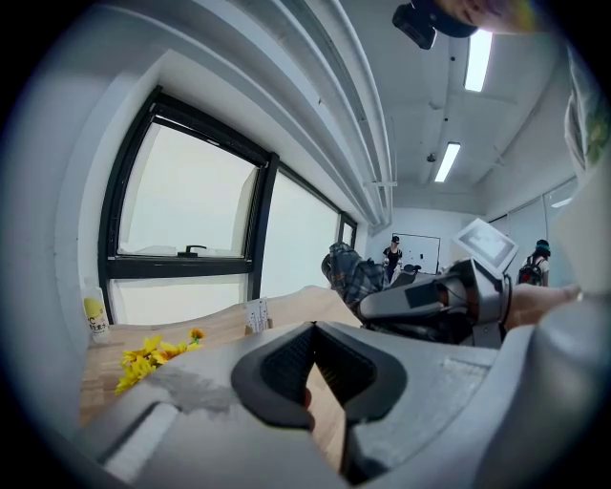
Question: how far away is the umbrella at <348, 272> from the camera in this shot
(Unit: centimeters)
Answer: about 18.7cm

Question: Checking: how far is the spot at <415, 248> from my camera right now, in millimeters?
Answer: about 2913mm

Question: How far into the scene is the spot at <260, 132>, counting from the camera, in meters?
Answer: about 0.779m

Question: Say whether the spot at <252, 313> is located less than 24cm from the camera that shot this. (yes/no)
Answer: no

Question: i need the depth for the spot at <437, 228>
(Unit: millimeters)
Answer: about 2747mm

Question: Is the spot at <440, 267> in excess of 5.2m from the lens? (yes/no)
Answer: no

